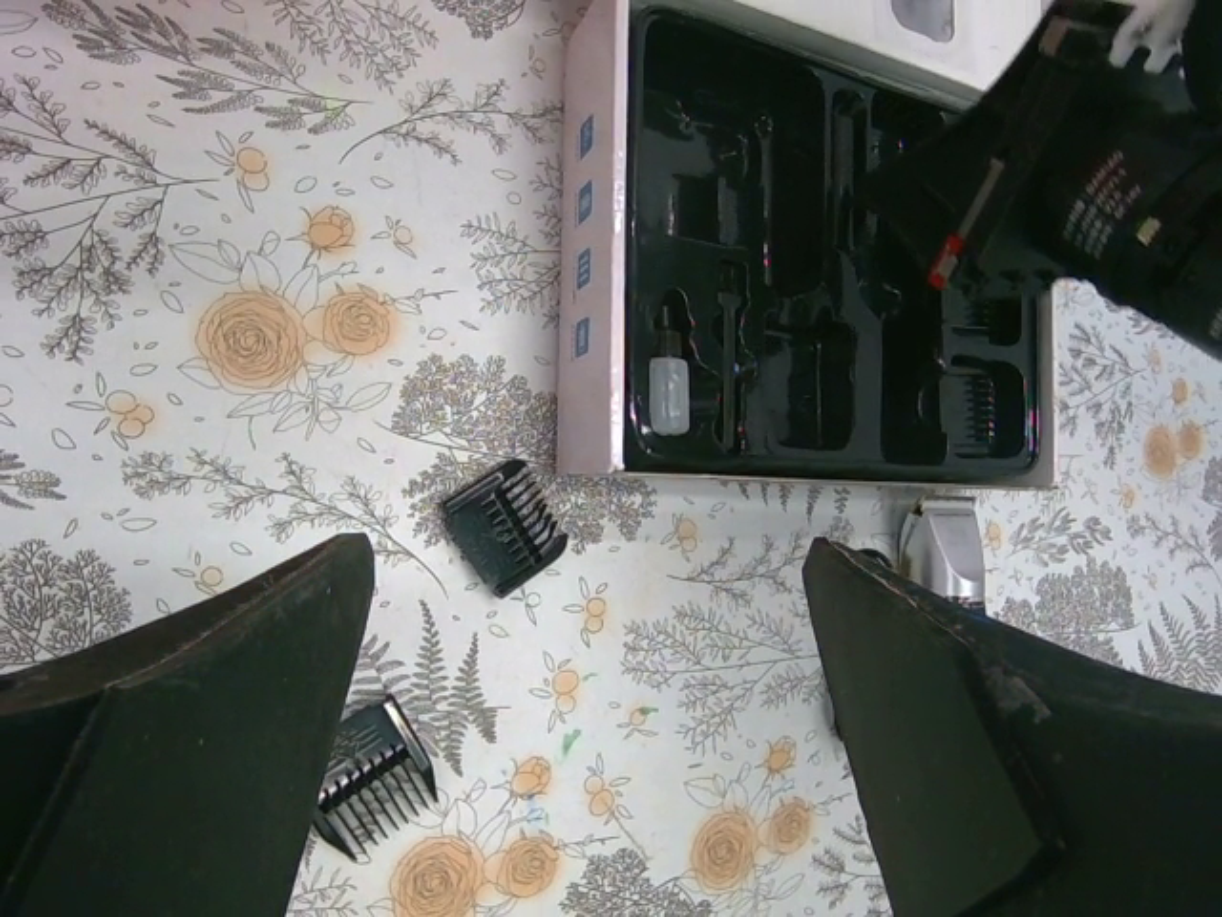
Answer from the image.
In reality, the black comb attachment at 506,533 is 4.2 centimetres wide.
